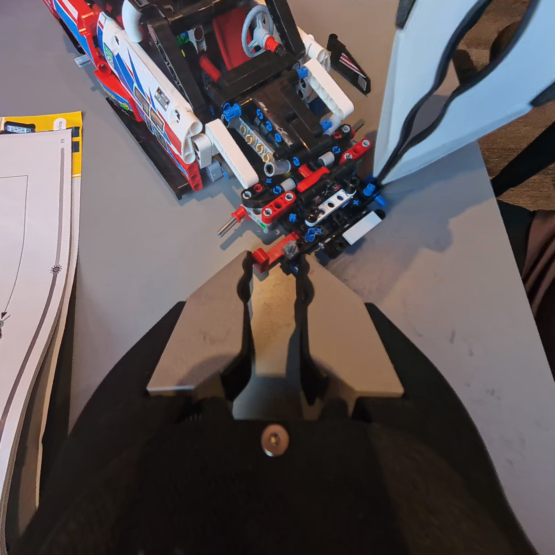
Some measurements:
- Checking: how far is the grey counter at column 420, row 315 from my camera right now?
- 15.2 cm.
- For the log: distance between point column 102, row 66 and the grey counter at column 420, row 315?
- 26.1 cm.
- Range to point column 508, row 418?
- 13.9 cm.
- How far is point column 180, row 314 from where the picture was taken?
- 8.8 cm.
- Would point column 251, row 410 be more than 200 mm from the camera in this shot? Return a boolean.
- False
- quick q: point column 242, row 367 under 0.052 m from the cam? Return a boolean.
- False
